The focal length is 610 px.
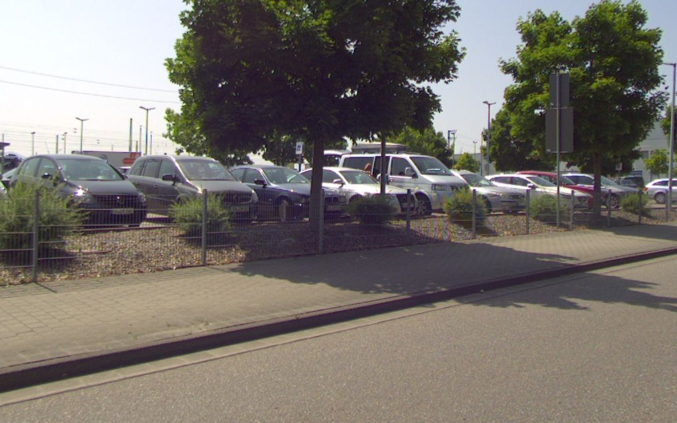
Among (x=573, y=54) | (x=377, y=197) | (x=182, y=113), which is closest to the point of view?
(x=182, y=113)

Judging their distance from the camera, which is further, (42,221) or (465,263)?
(465,263)

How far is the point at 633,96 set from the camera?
19.5 m

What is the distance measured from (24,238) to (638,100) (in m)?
17.9

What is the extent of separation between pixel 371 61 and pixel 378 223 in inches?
172

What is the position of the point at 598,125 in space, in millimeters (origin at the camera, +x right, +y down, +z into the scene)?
(7744, -2496, 19074)

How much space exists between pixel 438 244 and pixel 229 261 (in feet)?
16.6

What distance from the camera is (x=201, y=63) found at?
10.1 m

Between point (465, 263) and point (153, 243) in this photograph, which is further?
point (465, 263)

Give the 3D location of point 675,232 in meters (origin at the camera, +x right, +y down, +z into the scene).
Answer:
(9.38, 0.55, 18.15)

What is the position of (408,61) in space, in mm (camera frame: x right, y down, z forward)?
(1411, -2946, 12548)

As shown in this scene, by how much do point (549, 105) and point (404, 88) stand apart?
34.3ft

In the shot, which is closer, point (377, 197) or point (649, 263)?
point (649, 263)

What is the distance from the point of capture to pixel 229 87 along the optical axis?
10.3 meters

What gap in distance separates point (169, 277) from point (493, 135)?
59.0 m

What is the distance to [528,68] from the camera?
21.2 meters

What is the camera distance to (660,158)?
272 ft

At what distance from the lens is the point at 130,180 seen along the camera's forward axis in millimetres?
12471

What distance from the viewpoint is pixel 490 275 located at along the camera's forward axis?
937 centimetres

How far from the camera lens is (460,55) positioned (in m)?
13.8

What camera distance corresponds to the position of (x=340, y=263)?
970 centimetres

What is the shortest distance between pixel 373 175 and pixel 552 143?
5232mm

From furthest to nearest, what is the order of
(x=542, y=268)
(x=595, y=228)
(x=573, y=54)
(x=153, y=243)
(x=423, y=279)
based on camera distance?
(x=573, y=54) > (x=595, y=228) > (x=542, y=268) > (x=153, y=243) > (x=423, y=279)
